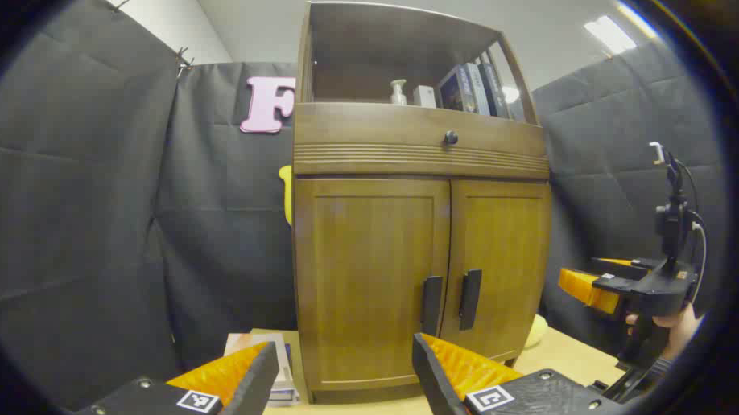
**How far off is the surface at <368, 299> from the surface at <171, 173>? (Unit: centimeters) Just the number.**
81

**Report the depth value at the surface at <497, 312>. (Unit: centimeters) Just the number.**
49

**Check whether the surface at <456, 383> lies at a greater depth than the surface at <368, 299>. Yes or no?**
no

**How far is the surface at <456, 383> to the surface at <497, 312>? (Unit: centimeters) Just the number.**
51

